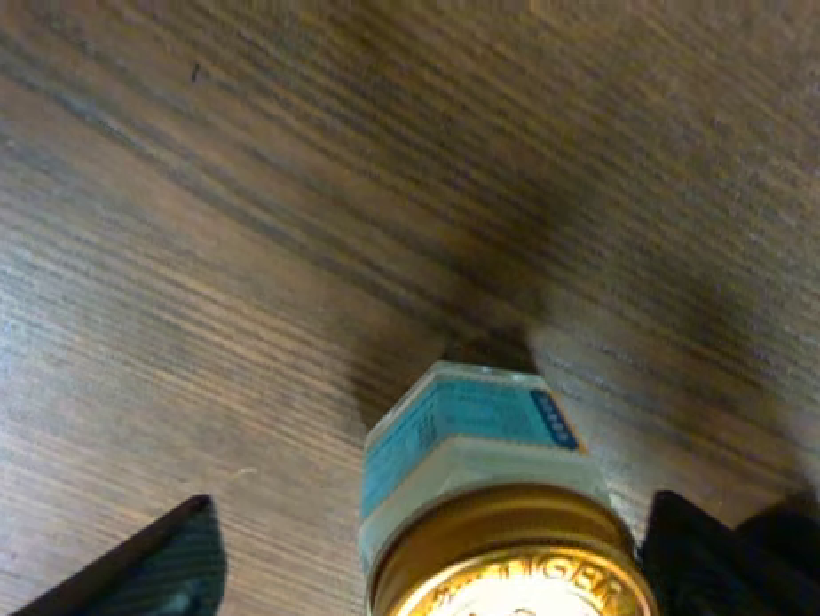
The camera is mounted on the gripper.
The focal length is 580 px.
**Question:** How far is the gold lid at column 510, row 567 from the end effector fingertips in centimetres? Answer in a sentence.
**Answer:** The Euclidean distance from the gripper fingertips to the gold lid at column 510, row 567 is 3 centimeters.

